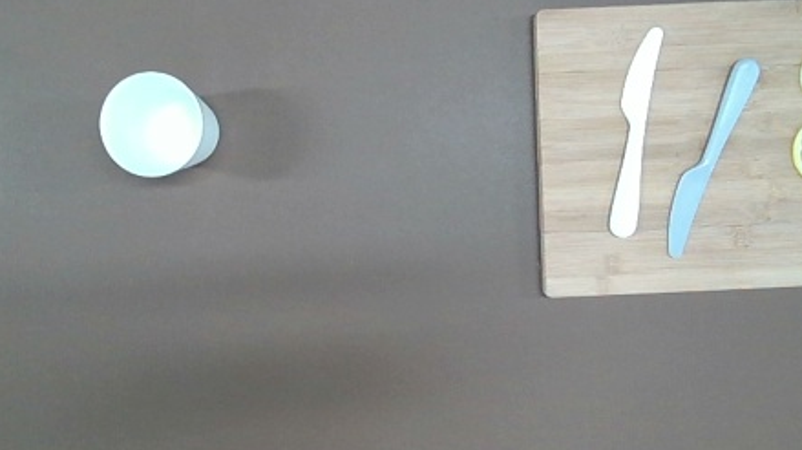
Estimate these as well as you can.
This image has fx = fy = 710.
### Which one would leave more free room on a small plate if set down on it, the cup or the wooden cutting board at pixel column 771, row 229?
The cup

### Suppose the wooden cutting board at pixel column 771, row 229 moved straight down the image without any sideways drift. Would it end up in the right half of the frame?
Yes

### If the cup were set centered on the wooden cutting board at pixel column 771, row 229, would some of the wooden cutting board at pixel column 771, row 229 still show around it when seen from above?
Yes

